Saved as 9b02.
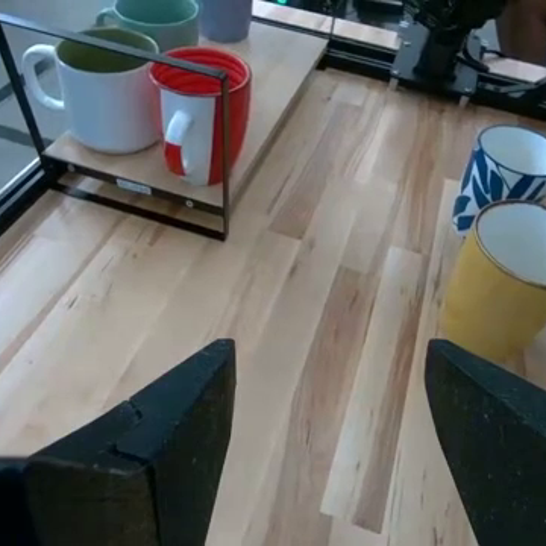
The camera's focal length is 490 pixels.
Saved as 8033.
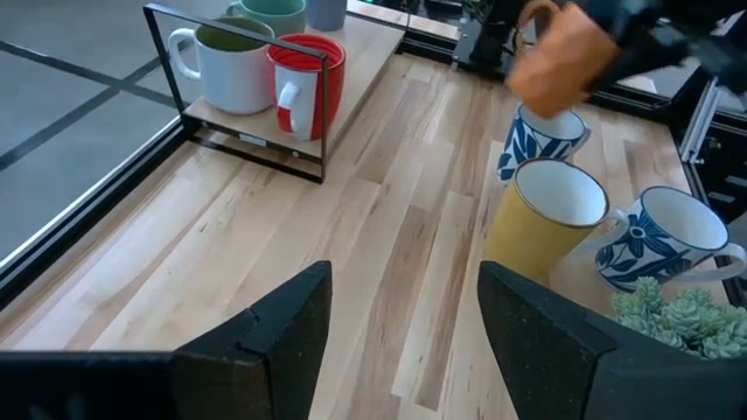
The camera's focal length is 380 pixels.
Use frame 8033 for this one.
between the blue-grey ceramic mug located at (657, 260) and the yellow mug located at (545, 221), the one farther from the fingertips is the blue-grey ceramic mug.
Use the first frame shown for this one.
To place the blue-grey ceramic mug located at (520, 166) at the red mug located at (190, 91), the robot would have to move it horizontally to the left in the image.
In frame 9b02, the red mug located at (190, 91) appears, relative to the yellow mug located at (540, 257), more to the left.
